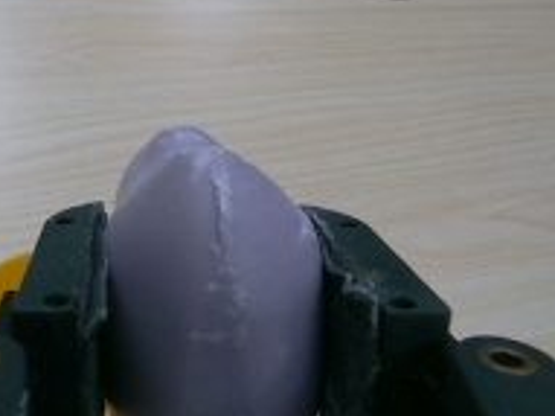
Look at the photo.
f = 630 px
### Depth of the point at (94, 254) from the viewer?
Approx. 8.8 centimeters.

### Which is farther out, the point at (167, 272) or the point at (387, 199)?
The point at (387, 199).

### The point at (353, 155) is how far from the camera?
Approx. 37.7 centimeters.

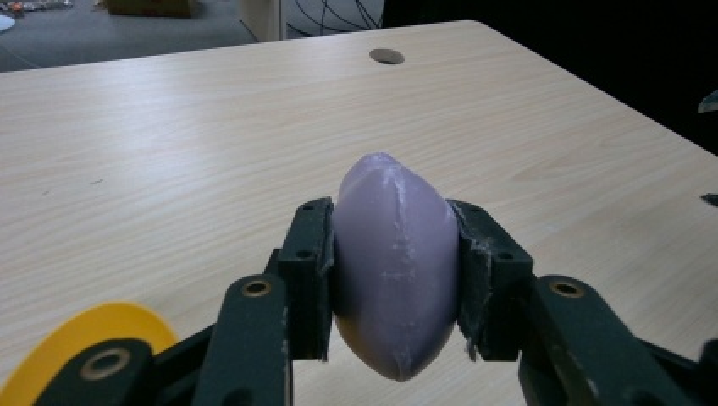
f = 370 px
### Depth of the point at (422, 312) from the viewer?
Approx. 7.7 centimeters.

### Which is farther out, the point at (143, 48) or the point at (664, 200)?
The point at (143, 48).

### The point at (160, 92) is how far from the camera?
Approx. 39.3 centimeters.

